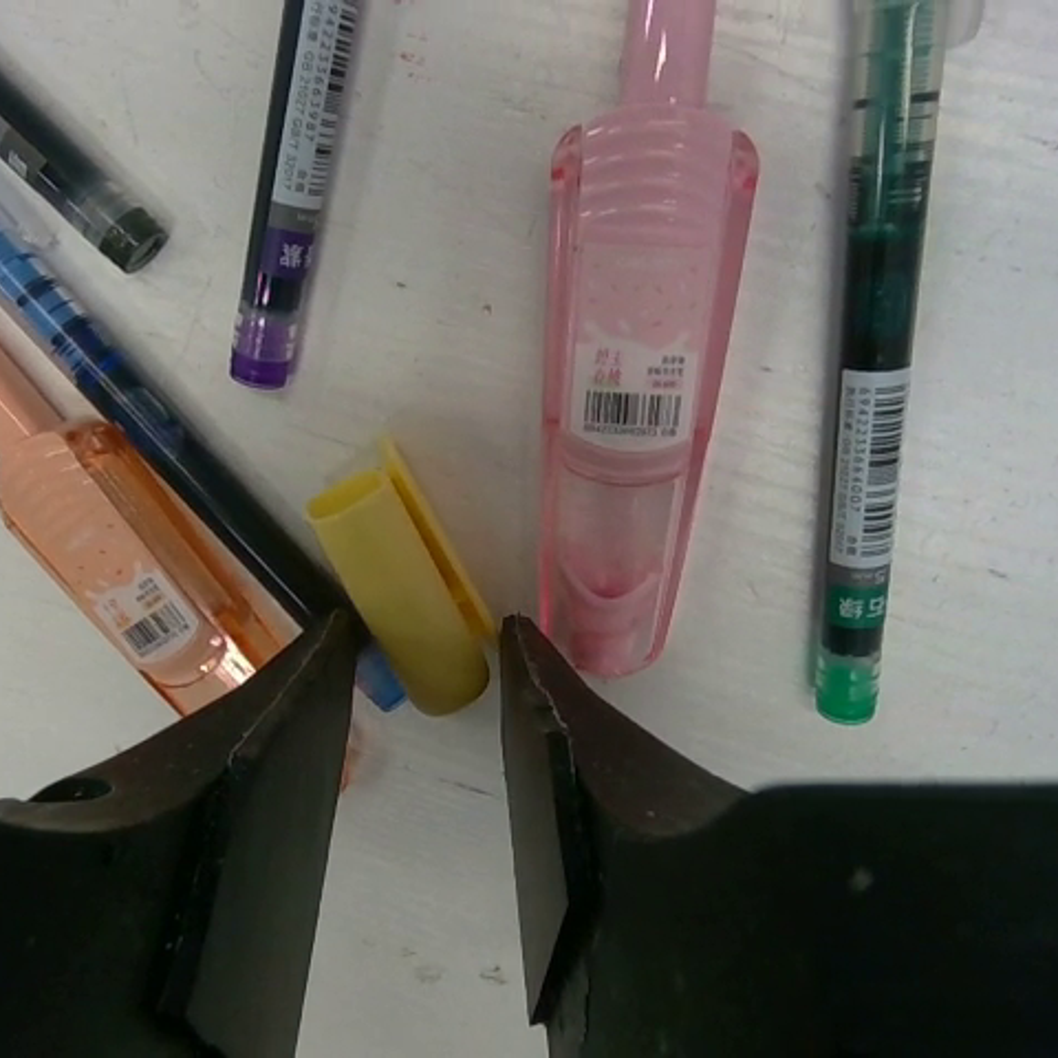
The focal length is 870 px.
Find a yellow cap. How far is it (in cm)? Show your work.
Position in the image: (400, 578)
Edge pixels: (349, 479), (472, 700)
Span in pixels = sqrt((472 - 349)^2 + (700 - 479)^2) = 253 px
Physical span ≈ 4.2 cm
Distance from the camera = focal length * physical span / span in pixels = 870 * 4.2 / 253 = 14.4 cm
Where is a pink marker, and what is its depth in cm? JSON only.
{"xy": [649, 375], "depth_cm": 11.9}
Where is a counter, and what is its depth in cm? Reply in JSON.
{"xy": [1034, 662], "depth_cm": 13.8}
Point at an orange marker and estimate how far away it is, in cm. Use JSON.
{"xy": [109, 519], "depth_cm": 14.7}
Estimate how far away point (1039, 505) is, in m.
0.128
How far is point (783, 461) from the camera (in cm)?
13.3
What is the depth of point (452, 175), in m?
0.126
